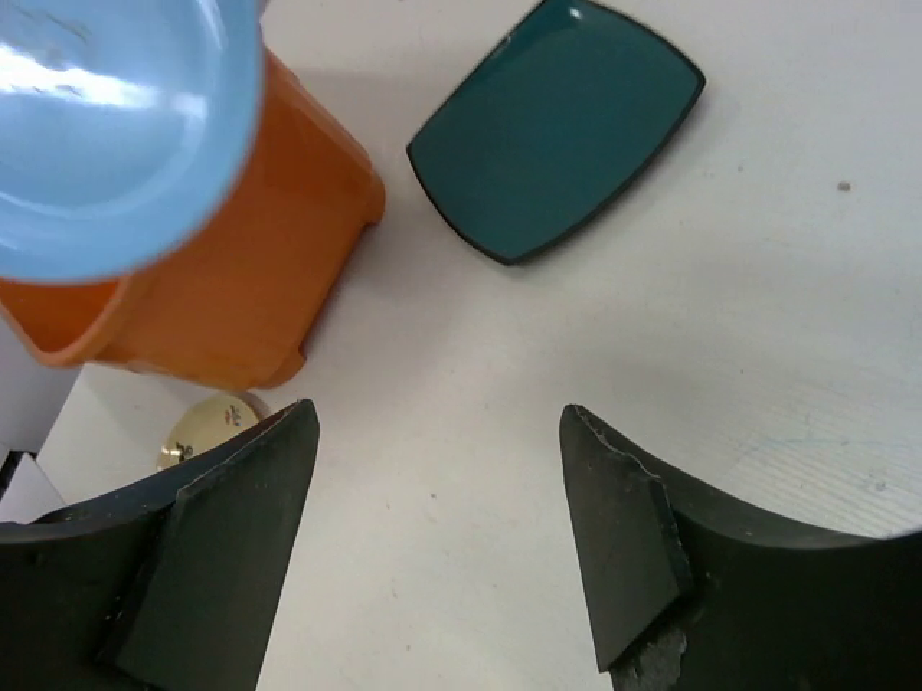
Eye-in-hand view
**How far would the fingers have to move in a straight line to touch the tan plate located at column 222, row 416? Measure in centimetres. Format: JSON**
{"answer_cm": 41.8}

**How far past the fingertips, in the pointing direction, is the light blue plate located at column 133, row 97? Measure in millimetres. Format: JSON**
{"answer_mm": 171}

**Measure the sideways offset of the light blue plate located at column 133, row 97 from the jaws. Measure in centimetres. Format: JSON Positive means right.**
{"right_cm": -14.5}

